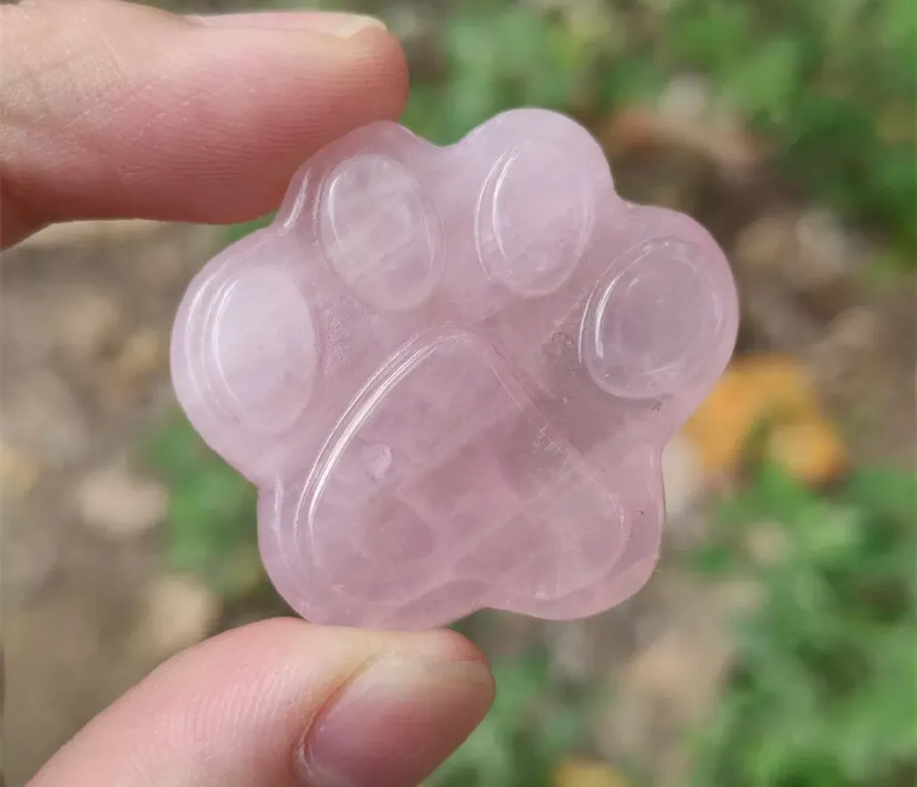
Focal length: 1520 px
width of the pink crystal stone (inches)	1.5
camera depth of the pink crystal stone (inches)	4.2
